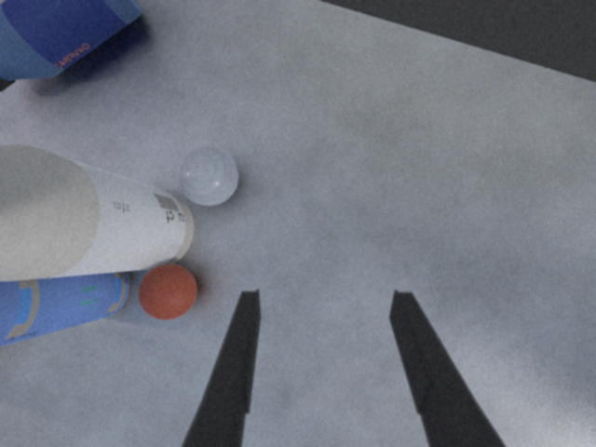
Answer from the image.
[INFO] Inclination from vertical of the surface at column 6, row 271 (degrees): 27
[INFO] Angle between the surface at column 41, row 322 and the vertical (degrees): 0
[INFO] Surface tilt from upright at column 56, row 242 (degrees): 26
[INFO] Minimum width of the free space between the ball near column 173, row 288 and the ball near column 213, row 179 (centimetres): 4.7
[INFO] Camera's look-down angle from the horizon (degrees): 81
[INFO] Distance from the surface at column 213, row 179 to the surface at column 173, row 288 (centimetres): 7.8
